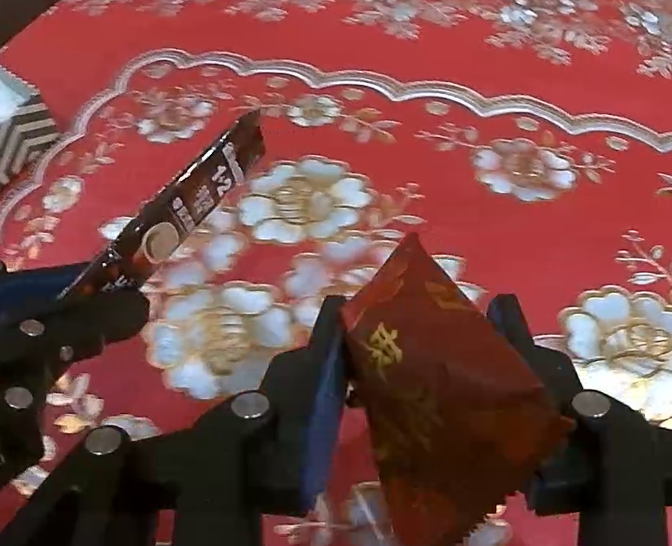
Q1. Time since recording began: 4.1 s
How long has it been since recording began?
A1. 4.1 s

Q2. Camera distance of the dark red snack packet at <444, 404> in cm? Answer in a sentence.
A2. From the viewpoint of this photo, the dark red snack packet at <444, 404> is 8.4 cm away.

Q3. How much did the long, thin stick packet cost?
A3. The photo can't tell me its price.

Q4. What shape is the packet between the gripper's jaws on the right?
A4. Roughly a pyramid, with pointed corners

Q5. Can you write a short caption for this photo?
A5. Robot grippers holding packets over a floral tablecloth

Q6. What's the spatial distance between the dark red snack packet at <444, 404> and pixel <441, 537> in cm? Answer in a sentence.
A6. The straight-line distance between the dark red snack packet at <444, 404> and pixel <441, 537> is 3.3 cm.

